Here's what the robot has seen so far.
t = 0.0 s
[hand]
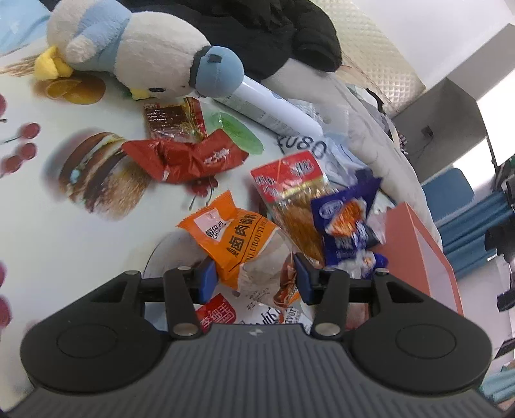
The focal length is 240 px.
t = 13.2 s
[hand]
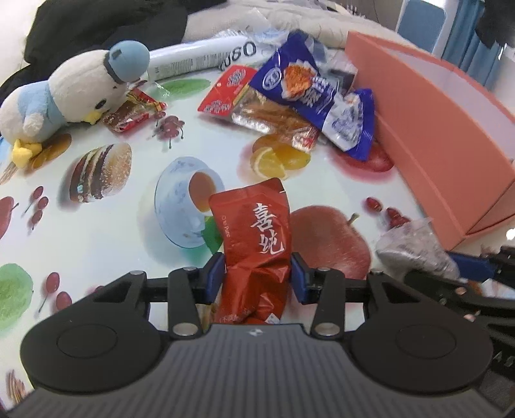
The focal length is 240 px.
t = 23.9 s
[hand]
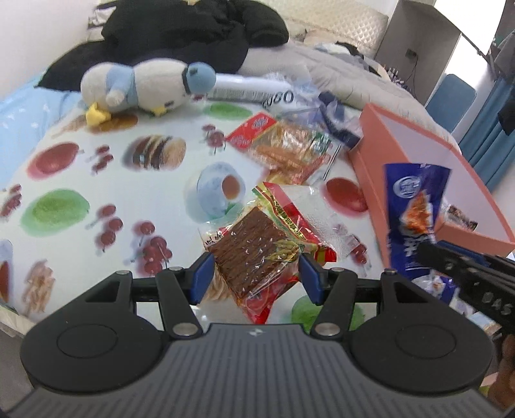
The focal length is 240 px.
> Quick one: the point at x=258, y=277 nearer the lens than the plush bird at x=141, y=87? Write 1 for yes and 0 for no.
1
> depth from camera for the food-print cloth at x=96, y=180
0.281 meters
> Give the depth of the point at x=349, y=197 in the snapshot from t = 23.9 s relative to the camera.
0.391 meters
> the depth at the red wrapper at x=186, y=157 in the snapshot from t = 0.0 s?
0.230 meters
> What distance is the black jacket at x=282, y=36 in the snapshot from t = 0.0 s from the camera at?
0.478 meters
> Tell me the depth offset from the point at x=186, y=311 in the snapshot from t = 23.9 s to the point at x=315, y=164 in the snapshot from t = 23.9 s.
0.341 meters
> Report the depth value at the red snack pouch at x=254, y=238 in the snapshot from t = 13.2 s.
0.148 meters
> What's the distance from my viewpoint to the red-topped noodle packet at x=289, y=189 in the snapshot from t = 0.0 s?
0.295 meters
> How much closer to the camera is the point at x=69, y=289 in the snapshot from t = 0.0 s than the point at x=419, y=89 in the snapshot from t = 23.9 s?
1.426 meters
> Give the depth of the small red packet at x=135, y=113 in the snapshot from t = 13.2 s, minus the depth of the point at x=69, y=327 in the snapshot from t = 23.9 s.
0.230 meters
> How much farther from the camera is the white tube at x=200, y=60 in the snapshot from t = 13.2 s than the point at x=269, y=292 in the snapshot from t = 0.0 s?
0.225 meters
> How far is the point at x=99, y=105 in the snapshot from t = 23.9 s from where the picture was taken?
0.335 meters
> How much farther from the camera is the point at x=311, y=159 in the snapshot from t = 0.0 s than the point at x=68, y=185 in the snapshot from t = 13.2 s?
0.112 meters
